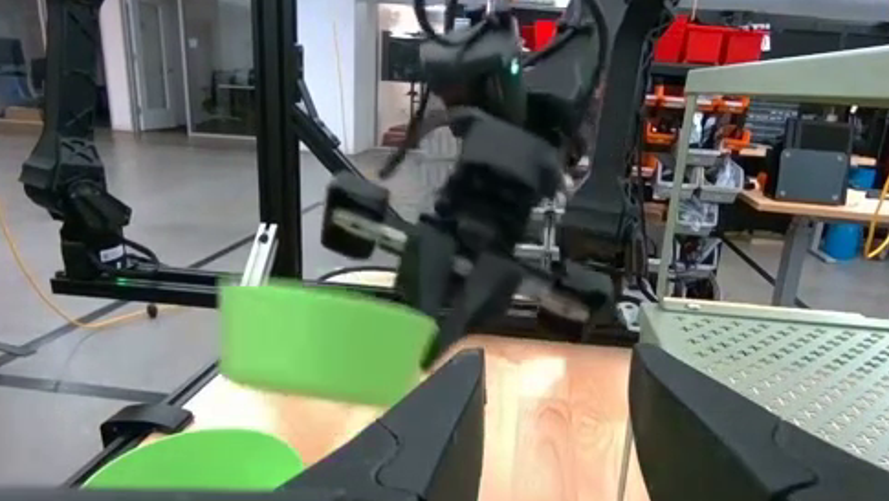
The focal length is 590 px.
Q: how far ahead along the gripper direction is the green bowl at column 226, row 459
Answer in meters. A rough figure will do. Answer in JSON.
A: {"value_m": 0.22}
Q: With depth held fixed, what translation aligns the gripper with the green bowl at column 226, row 459 (meters)? A rough figure will do. Answer in JSON. Count left and down as positive.
A: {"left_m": 0.19, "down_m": 0.20}
